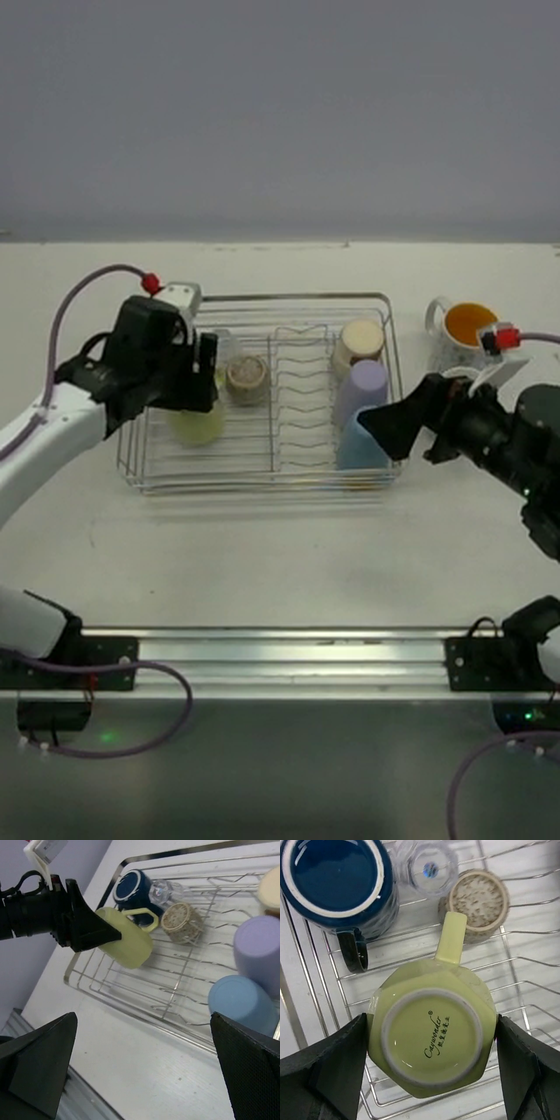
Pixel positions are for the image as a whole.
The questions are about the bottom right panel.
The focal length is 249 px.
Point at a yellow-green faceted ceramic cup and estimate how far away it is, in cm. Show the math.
Pixel: (430, 1053)
Opposite edges: (368, 1027), (488, 989)
Size in pixels = sqrt((488 - 368)^2 + (1027 - 989)^2) = 126 px
Actual size: about 6.6 cm
Depth = focal length * actual size / size in pixels = 249 * 6.6 / 126 = 13.0 cm
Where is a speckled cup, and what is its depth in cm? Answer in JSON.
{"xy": [478, 899], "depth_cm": 24.3}
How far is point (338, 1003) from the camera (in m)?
0.289
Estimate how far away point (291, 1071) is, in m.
0.070
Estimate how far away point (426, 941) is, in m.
0.303
